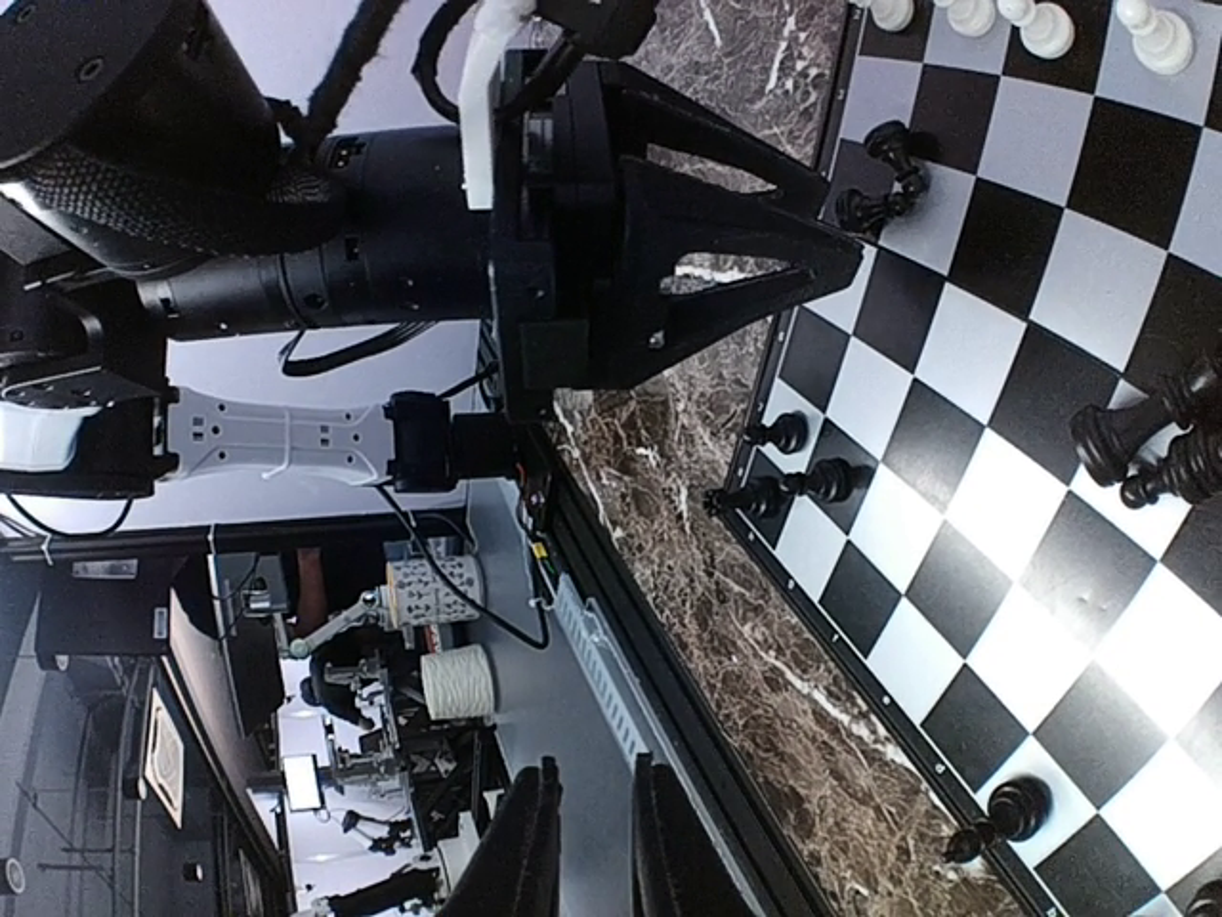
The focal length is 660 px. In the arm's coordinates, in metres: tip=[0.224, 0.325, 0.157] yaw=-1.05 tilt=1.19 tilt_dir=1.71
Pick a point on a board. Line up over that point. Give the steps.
Board: pixel (1024, 625)
Going straight down, the gripper lands at: (1039, 631)
Error right in the image ≈ -0.004 m
Error up in the image ≈ 0.000 m
Image right, in the arm's axes = (cos(yaw), sin(yaw)) = (cos(-1.05), sin(-1.05)) = (0.498, -0.867)
Image up, in the arm's axes = (-sin(yaw), cos(yaw)) = (0.867, 0.498)
Move = error right * image right + error up * image up = -0.004 * (0.498, -0.867) + 0.000 * (0.867, 0.498) = (-0.002, 0.003) m
New position = tip + move = (0.224, 0.325) + (-0.002, 0.003) = (0.222, 0.328) m
Distance to move = sqrt((-0.002)^2 + 0.003^2) = 0.004 m
Lined up before moving (within 0.02 m)? 0.004 < 0.02, so yes
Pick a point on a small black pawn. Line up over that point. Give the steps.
Small black pawn: pixel (1020, 803)
Going straight down, the gripper lands at: (1039, 631)
Error right in the image ≈ 0.010 m (as if seen from straight overhead; perspective puts the point's pixel left of the landing spot)
Error up in the image ≈ -0.049 m
Image right, in the arm's axes = (cos(yaw), sin(yaw)) = (cos(-1.05), sin(-1.05)) = (0.498, -0.867)
Image up, in the arm's axes = (-sin(yaw), cos(yaw)) = (0.867, 0.498)
Move = error right * image right + error up * image up = 0.010 * (0.498, -0.867) + (-0.049) * (0.867, 0.498) = (-0.038, -0.033) m
New position = tip + move = (0.224, 0.325) + (-0.038, -0.033) = (0.186, 0.292) m
Distance to move = sqrt((-0.038)^2 + (-0.033)^2) = 0.050 m
Lined up before moving (within 0.02 m)? 0.050 >= 0.02, so no
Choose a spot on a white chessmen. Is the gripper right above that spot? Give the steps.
White chessmen: pixel (1045, 27)
Going straight down, the gripper lands at: (1039, 631)
Error right in the image ≈ 0.015 m
Error up in the image ≈ 0.159 m
Image right, in the arm's axes = (cos(yaw), sin(yaw)) = (cos(-1.05), sin(-1.05)) = (0.498, -0.867)
Image up, in the arm's axes = (-sin(yaw), cos(yaw)) = (0.867, 0.498)
Move = error right * image right + error up * image up = 0.015 * (0.498, -0.867) + 0.159 * (0.867, 0.498) = (0.145, 0.066) m
New position = tip + move = (0.224, 0.325) + (0.145, 0.066) = (0.369, 0.391) m
Distance to move = sqrt(0.145^2 + 0.066^2) = 0.159 m
Lined up (within 0.02 m)? 0.159 >= 0.02, so no
